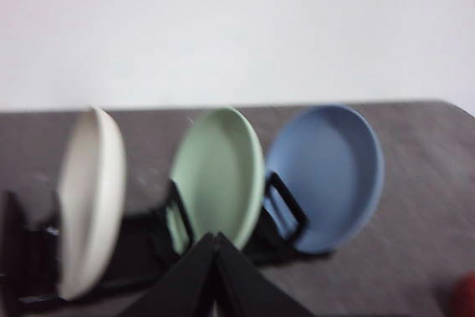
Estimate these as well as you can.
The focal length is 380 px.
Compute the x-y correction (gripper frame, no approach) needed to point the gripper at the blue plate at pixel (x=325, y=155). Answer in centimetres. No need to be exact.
Move the gripper 15 cm to the right and 9 cm down.
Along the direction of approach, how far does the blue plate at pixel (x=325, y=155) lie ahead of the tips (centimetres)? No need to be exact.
The blue plate at pixel (x=325, y=155): 39 cm.
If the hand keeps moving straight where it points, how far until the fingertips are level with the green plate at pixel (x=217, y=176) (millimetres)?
Still 335 mm.
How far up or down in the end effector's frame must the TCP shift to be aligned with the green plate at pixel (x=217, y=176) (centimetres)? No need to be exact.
Move the gripper 10 cm down.
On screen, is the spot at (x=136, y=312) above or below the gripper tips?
In the 2D image, the spot at (x=136, y=312) is below the gripper tips.
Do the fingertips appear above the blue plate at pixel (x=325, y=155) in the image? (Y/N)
N.
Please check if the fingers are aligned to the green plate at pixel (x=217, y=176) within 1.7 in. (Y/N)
N
